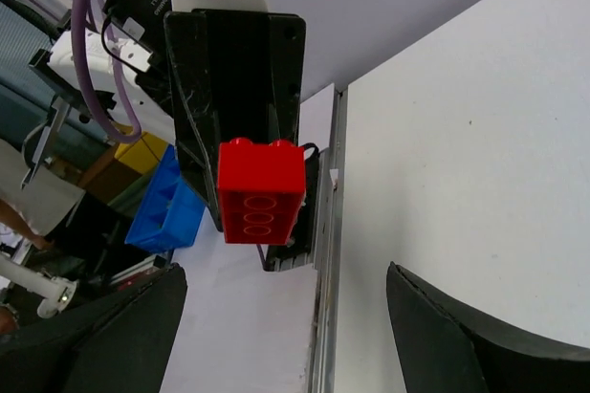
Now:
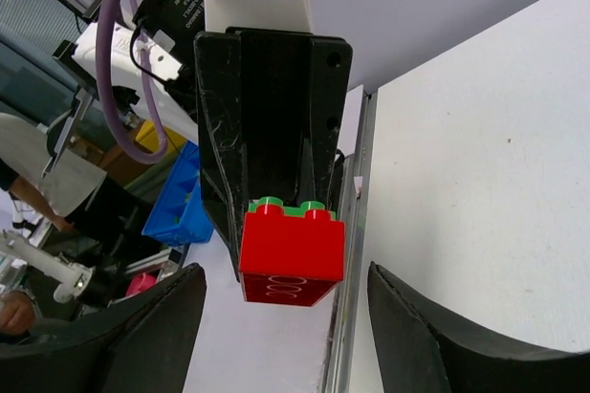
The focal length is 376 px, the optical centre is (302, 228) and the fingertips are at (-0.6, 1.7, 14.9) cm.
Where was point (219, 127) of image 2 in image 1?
[192, 96]
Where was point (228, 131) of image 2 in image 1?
[200, 99]
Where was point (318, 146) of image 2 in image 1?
[282, 109]
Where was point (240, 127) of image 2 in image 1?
[211, 96]
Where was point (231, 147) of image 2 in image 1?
[204, 113]
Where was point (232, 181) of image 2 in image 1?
[207, 143]
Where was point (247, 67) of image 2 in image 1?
[212, 45]
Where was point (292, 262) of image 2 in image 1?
[263, 179]
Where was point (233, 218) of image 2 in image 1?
[210, 174]
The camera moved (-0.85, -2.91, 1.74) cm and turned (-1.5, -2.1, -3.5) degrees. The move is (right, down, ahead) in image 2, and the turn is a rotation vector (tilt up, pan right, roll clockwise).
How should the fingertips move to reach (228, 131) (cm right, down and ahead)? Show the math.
In image 1: (200, 99)
Lens distortion: small
Without the rotation = (200, 99) rotated by (1.5, 2.1, 3.5) degrees = (222, 84)
Shift in y = 84 - 131 = -47 px
Pixels from centre = 84 - 228 = -144 px
Depth = (focal length · move down - pixels from centre · move ahead) / shift = (376 · (-2.91) - (-144) · 1.74) / (-47) = (-1094.16 - (-250.56)) / (-47) = -843.6 / (-47) = 17.9 cm
Right of the camera = (x - centre x) · depth / focal length = (228 - 302) · 17.9 / 376 = -3.5 cm
Down from the camera = (y - centre y) · depth / focal length = (131 - 228) · 17.9 / 376 = -4.6 cm
From the fingertips = (right, down, depth) - fingertips = (-3.5, -4.6, 17.9) - (-0.6, 1.7, 14.9) = (-2.9, -6.3, 3.0) cm
Between the fingers? no
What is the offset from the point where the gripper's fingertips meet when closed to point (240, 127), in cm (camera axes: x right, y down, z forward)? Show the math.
In image 1: (211, 96)
Lens distortion: small
Without the rotation = (211, 96) rotated by (1.5, 2.1, 3.5) degrees = (233, 81)
Shift in y = 81 - 127 = -46 px
Pixels from centre = 81 - 228 = -147 px
Depth = (focal length · move down - pixels from centre · move ahead) / shift = (376 · (-2.91) - (-147) · 1.74) / (-46) = (-1094.16 - (-255.78)) / (-46) = -838.38 / (-46) = 18.2 cm
Right of the camera = (x - centre x) · depth / focal length = (240 - 302) · 18.2 / 376 = -3.0 cm
Down from the camera = (y - centre y) · depth / focal length = (127 - 228) · 18.2 / 376 = -4.9 cm
From the fingertips = (right, down, depth) - fingertips = (-3.0, -4.9, 18.2) - (-0.6, 1.7, 14.9) = (-2.4, -6.6, 3.3) cm
Between the fingers? no
